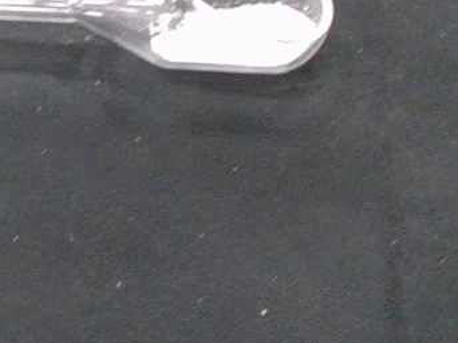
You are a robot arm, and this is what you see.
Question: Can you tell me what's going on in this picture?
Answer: A clear scoop or spoon holding some white powder is at the top of the view, partly cut off by the edge. Below it is a mostly empty, dark fabric-like surface dotted with small pale specks.

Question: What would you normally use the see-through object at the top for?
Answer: Scooping or measuring out food or powder

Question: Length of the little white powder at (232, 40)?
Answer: Roughly 4.5 centimetres.

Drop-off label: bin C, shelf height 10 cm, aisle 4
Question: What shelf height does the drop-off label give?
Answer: The label gives a shelf height of 10 cm.

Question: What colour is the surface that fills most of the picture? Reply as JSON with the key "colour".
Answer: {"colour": "dark grey"}

